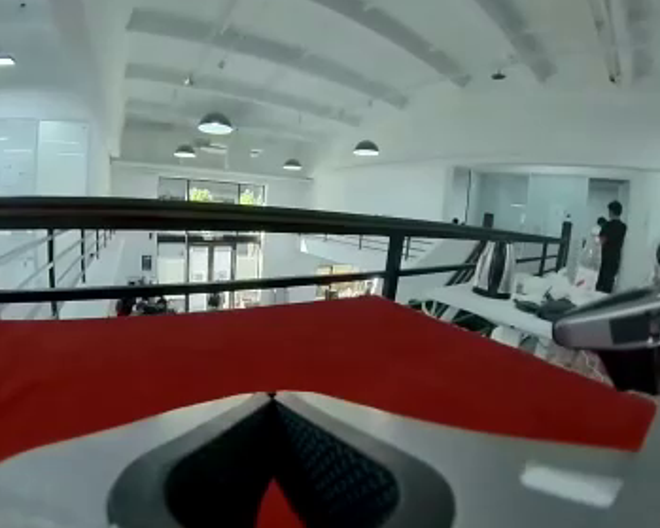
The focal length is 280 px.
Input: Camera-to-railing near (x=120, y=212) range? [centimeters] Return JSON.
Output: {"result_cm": 55.0}
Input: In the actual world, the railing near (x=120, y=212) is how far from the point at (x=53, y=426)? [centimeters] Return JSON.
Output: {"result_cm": 50.2}
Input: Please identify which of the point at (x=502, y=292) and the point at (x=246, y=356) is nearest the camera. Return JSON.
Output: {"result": "point at (x=246, y=356)"}
